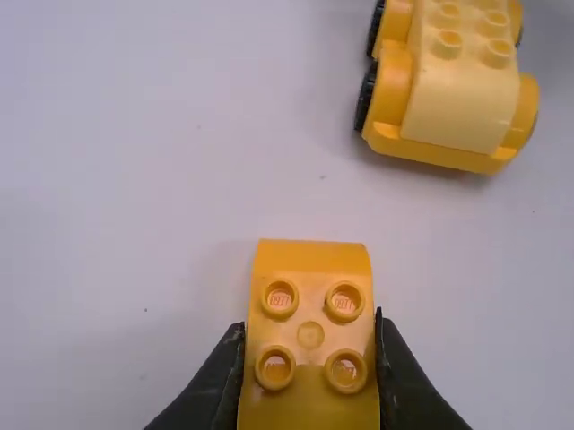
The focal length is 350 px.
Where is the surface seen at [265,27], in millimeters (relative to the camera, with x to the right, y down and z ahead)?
(-15, -96, 175)

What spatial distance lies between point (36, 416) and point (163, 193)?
0.07m

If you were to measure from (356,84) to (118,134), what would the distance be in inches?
4.10

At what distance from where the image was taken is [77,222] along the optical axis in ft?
0.39

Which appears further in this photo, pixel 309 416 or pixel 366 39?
pixel 366 39

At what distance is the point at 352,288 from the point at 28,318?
0.10 metres

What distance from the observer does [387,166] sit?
0.456 ft

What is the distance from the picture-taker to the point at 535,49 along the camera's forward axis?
0.18 m

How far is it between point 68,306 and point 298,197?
0.270ft

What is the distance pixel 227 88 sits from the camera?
0.15 m

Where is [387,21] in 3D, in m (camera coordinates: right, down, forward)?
(0.038, -0.081, 0.143)

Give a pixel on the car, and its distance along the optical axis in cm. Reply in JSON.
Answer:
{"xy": [456, 98], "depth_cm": 11.1}

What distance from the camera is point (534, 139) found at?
0.494 ft

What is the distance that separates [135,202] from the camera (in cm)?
12.5

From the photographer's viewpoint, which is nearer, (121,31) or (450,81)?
(450,81)

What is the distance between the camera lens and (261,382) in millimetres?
64

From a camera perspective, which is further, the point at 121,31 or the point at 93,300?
the point at 121,31

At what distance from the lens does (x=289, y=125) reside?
0.15 metres
